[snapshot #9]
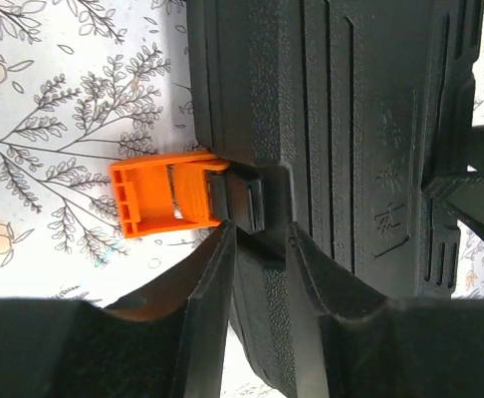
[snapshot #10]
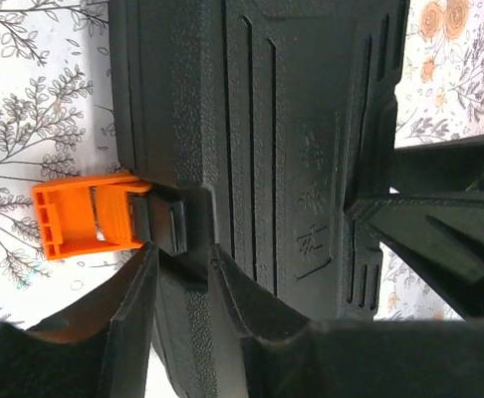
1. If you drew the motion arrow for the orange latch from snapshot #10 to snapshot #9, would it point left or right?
right
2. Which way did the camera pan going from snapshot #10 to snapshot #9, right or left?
left
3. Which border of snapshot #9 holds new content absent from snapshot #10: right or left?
left
